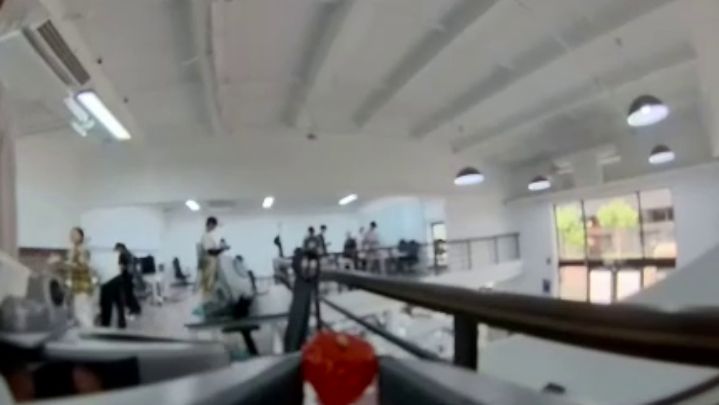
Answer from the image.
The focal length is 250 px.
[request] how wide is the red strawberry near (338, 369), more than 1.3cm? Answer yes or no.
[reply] yes
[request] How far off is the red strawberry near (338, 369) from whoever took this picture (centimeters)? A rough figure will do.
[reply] approximately 8cm
